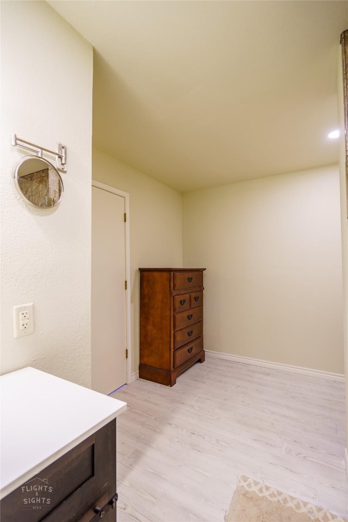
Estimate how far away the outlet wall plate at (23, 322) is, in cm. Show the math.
Opposite edges: (22, 304), (24, 336)
True size ~ 12.8 cm
Size in the image = sqrt((24 - 22)**2 + (336 - 304)**2) = 32 px
Focal length ~ 250 px
Depth = focal length * true size / size in the image = 250 * 12.8 / 32 = 100.0 cm
